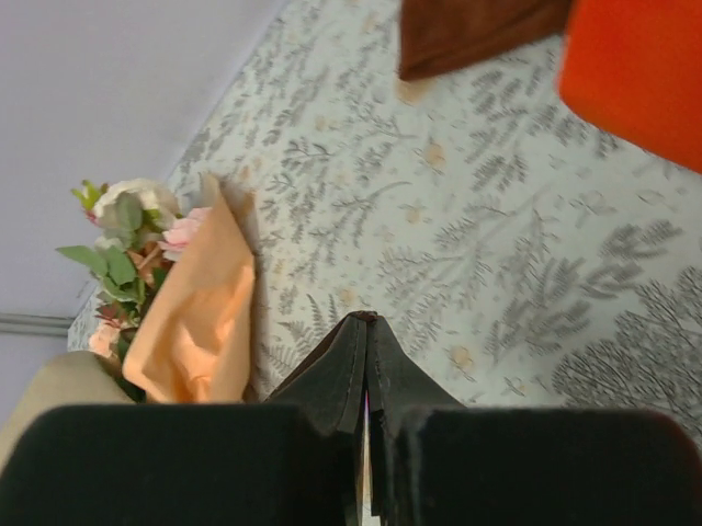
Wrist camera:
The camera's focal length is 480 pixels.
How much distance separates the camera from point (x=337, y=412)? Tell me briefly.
Approximately 75 mm.
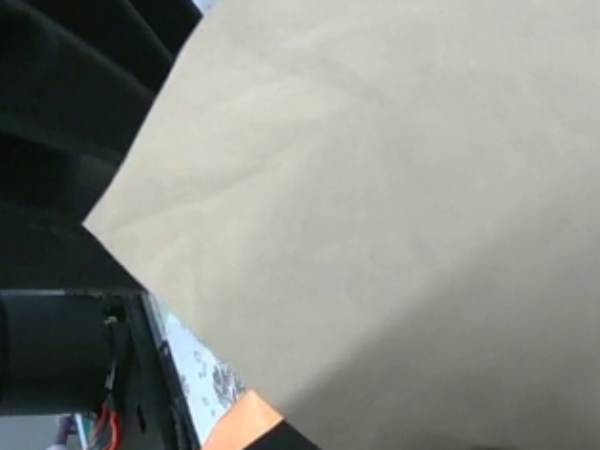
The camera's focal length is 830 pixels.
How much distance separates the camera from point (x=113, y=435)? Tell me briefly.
Approximately 436 mm.
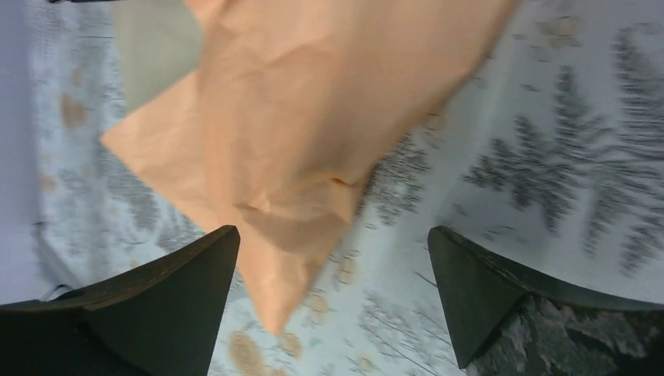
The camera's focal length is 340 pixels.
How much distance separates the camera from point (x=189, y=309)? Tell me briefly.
Approximately 100 mm.
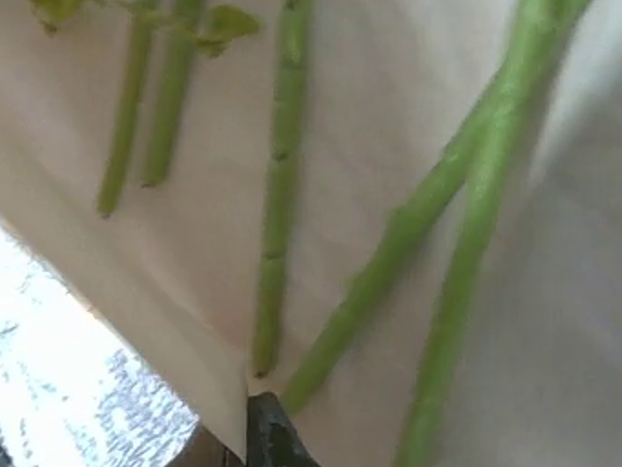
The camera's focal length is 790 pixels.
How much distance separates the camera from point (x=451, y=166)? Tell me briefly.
Approximately 134 mm.
